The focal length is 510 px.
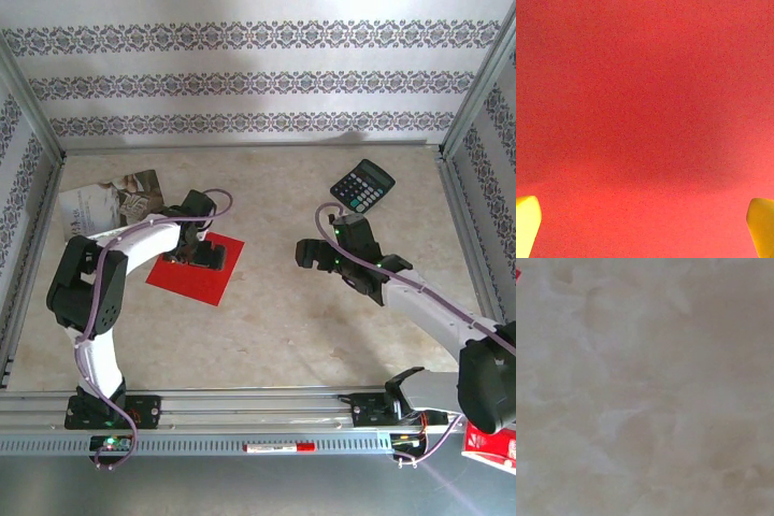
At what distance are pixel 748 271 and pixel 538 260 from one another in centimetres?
12.0

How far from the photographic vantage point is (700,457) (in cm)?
22.4

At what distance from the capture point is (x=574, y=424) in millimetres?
257

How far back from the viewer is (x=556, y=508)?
25.3 centimetres

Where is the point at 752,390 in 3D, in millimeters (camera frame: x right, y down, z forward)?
(46, 2, 218)

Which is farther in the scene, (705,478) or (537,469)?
(537,469)

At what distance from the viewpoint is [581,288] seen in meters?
0.270

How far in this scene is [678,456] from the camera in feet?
0.753

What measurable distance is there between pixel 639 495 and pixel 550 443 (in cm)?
5.3

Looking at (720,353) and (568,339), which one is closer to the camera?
(720,353)

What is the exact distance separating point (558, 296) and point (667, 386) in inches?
3.20

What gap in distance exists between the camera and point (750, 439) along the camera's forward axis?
0.215 m

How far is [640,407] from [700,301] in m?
0.056

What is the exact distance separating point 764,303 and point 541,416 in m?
0.121

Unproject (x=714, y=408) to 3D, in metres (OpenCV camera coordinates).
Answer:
(0.030, 0.009, 0.225)

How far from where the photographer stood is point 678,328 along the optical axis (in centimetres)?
24.0

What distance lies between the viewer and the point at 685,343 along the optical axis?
9.33 inches

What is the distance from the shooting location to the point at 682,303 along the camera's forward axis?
0.241 meters

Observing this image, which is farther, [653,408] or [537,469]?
[537,469]

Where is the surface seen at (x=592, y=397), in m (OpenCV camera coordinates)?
(-0.024, 0.005, 0.255)

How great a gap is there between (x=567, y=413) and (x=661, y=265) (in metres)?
0.084
